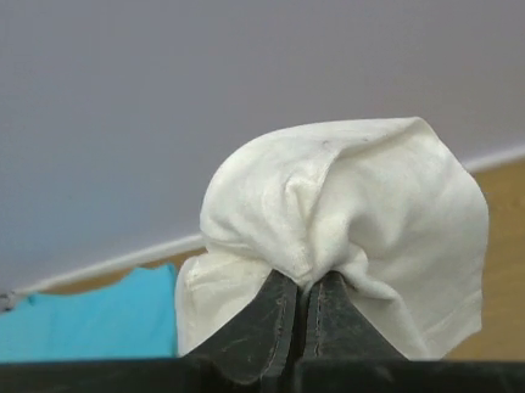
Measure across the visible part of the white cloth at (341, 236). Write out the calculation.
True size ≈ 9.6 cm
Edge pixels: (203, 233), (486, 240)
Apparent size = √((486 - 203)² + (240 - 233)²) = 283 px
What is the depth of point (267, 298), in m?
0.108
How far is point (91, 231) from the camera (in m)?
0.623
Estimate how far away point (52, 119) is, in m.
0.472
